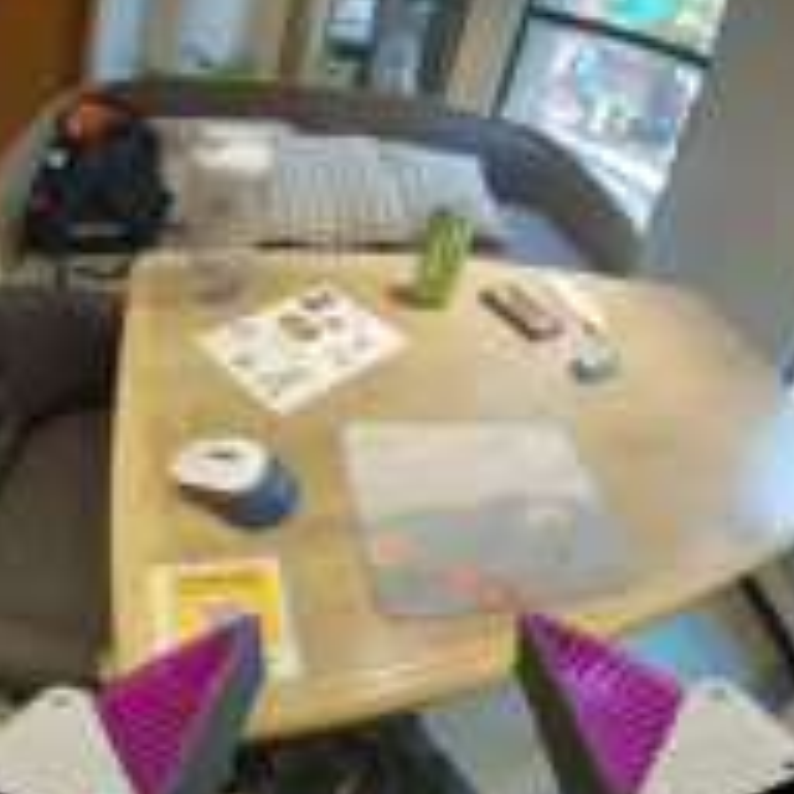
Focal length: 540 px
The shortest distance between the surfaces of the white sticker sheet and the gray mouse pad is 5 cm.
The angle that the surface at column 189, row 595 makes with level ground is 1 deg.
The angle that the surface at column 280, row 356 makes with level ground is 1 deg.
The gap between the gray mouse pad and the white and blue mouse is 6 cm.
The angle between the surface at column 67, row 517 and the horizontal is 0 deg.
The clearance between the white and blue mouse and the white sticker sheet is 10 cm.
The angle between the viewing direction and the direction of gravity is 50 deg.
